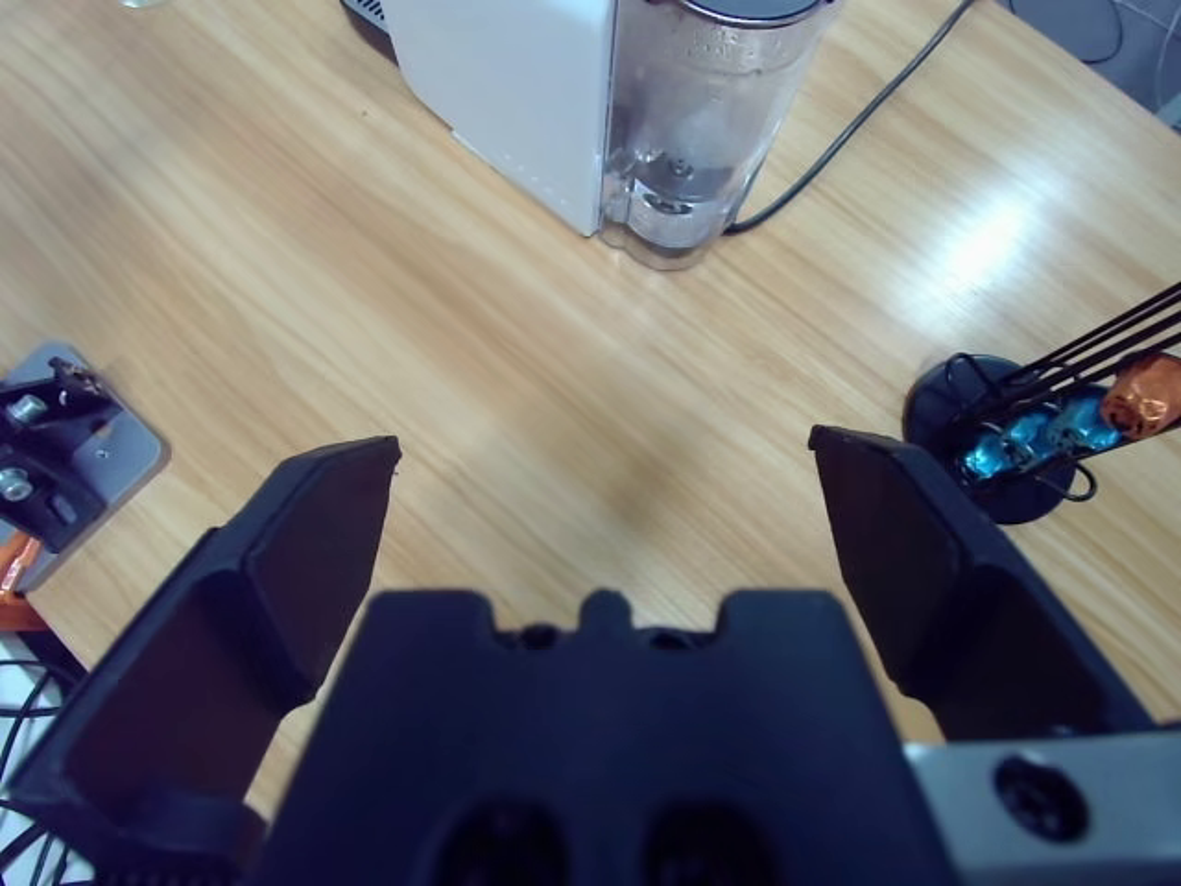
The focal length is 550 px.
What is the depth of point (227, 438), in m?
0.32
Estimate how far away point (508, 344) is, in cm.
34.6
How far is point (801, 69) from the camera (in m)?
0.25
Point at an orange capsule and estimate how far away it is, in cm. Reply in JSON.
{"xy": [1141, 405], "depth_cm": 21.8}
